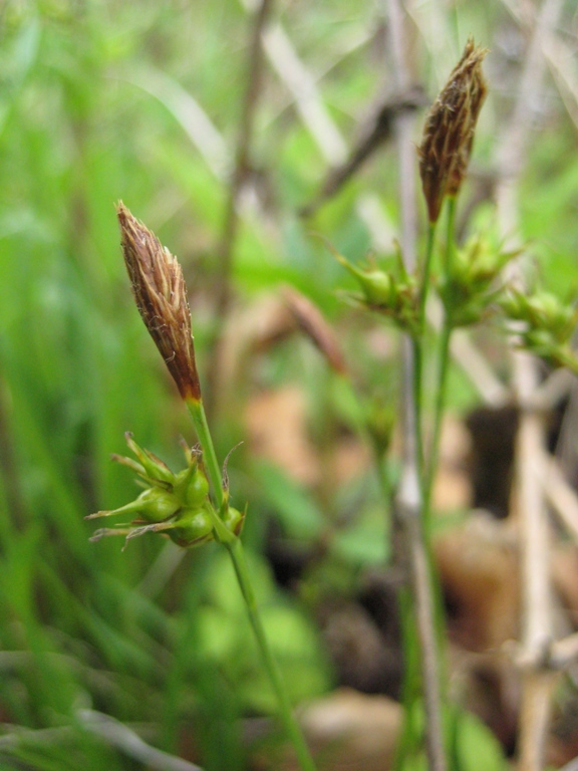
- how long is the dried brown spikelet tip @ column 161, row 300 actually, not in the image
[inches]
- 0.4 in.
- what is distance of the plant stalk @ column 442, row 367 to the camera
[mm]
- 65 mm.
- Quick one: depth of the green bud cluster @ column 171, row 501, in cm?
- 5.4 cm.
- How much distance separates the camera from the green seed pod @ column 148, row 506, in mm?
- 53 mm.
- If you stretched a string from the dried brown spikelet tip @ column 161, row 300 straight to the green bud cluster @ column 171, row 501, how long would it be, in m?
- 0.011 m.
